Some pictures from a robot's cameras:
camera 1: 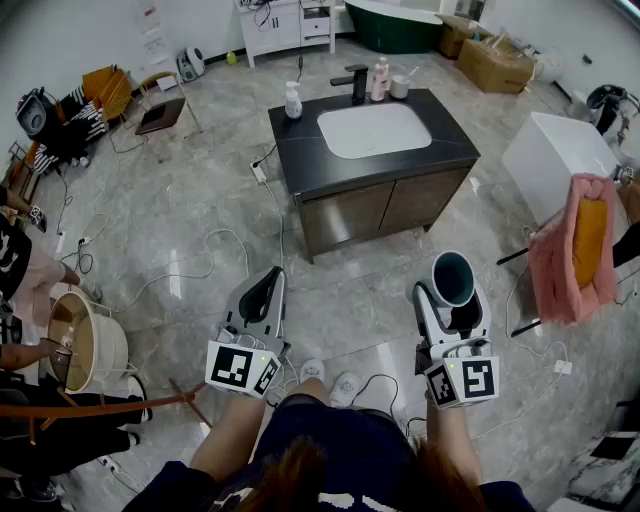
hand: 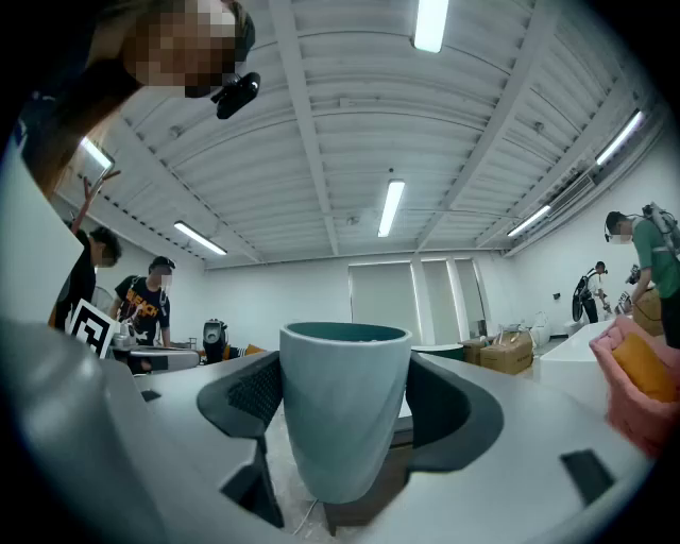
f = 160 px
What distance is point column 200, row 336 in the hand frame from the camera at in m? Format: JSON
{"value_m": 3.80}
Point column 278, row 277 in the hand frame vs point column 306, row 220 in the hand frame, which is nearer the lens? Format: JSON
{"value": "point column 306, row 220 in the hand frame"}
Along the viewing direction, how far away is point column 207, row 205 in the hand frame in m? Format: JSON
{"value_m": 2.25}
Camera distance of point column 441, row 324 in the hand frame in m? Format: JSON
{"value_m": 3.74}
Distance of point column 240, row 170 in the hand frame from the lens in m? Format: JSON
{"value_m": 1.78}
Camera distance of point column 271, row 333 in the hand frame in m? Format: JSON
{"value_m": 3.79}
